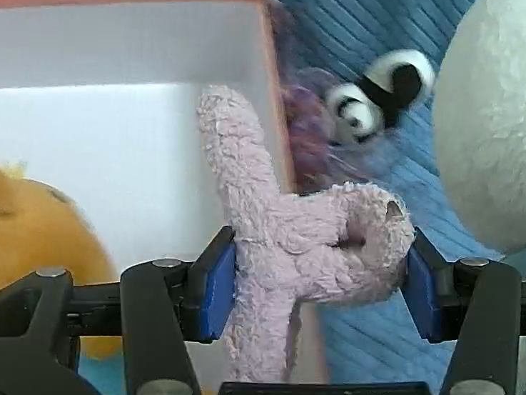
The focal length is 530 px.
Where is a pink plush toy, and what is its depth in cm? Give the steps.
Position in the image: (340, 244)
Endpoints: (235, 235), (408, 215)
Size in the image = √((408 - 235)² + (235 - 215)²) = 174 px
Real size ≈ 4.6 cm
Depth = focal length × real size / size in the image = 530 × 4.6 / 174 = 14.0 cm
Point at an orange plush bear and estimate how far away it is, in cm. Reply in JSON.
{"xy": [26, 225], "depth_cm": 26.9}
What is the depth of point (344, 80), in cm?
49.1
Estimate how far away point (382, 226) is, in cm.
14.0
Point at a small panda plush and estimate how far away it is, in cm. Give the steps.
Position in the image: (367, 106)
Endpoints: (364, 73), (396, 123)
Size in the image = √((396 - 364)² + (123 - 73)²) = 59 px
Real size ≈ 5.5 cm
Depth = focal length × real size / size in the image = 530 × 5.5 / 59 = 49.4 cm
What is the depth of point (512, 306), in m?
0.087
